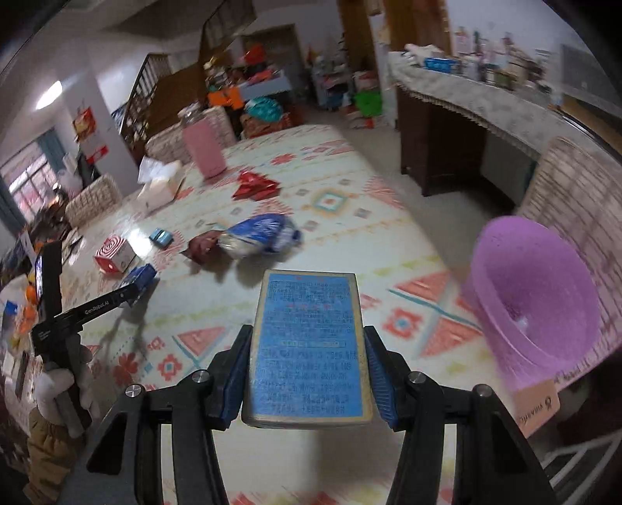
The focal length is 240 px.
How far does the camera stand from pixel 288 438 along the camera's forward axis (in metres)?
0.157

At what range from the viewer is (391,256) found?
0.837 feet

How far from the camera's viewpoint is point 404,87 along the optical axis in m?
1.081

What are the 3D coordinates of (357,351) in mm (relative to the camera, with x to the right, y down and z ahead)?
(23, 38, 103)

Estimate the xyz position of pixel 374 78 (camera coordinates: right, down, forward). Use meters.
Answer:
(0.943, -2.629, 2.433)

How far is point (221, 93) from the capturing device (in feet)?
6.614

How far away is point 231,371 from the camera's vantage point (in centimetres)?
8.0

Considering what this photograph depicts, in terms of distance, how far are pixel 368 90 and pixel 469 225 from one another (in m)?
2.547

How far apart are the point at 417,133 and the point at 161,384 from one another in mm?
1683

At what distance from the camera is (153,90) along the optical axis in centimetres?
259.5

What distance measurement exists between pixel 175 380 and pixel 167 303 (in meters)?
0.112

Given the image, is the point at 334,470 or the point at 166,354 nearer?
the point at 334,470

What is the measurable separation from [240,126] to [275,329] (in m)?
2.851

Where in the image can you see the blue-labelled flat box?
(310, 341)

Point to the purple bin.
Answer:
[532, 299]

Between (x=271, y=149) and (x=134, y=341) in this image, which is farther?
(x=271, y=149)

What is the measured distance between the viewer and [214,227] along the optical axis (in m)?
0.368

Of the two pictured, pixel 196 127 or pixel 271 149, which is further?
pixel 271 149

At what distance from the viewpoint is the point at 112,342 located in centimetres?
25.6
